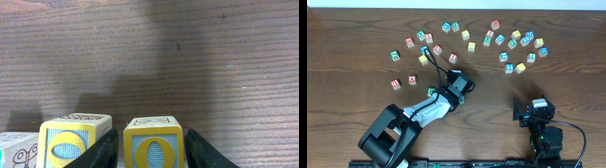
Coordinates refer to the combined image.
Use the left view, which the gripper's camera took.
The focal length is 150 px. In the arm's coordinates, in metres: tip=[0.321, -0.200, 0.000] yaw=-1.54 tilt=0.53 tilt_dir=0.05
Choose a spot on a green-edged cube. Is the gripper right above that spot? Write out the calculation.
Green-edged cube: at (16, 149)
Where the gripper would land: (149, 138)
Error right in the picture ≈ -0.075 m
Error up in the picture ≈ -0.006 m
Picture right, in the arm's axes = (cos(yaw), sin(yaw)) = (cos(-1.54), sin(-1.54)) = (0.031, -1.000)
Picture up, in the arm's axes = (-sin(yaw), cos(yaw)) = (1.000, 0.031)
Move = error right · picture right + error up · picture up = -0.075 · (0.031, -1.000) + (-0.006) · (1.000, 0.031) = (-0.008, 0.075) m
Target = tip + move = (0.321, -0.200) + (-0.008, 0.075) = (0.313, -0.125) m
Length of the move = √((-0.008)² + 0.075²) = 0.075 m
Lined up (within 0.02 m)? 0.075 ≥ 0.02, so no
